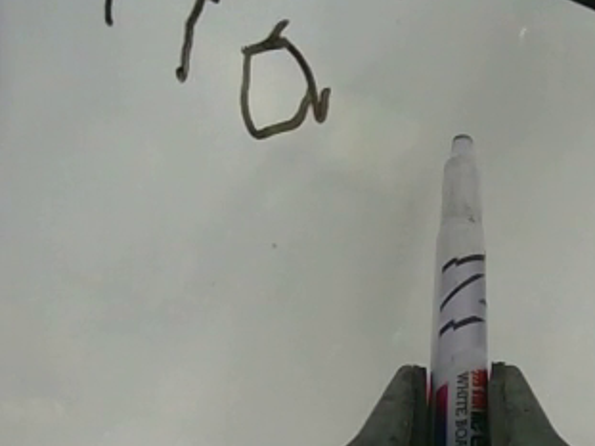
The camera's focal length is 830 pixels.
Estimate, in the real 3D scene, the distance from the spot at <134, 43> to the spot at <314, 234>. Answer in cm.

Straight line: 8.2 cm.

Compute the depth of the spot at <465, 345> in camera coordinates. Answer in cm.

It's about 12.4 cm away.

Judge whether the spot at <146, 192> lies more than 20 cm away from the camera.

yes

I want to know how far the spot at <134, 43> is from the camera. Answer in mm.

276 mm from the camera.

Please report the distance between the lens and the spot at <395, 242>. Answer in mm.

277 mm.

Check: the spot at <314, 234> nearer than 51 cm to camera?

yes

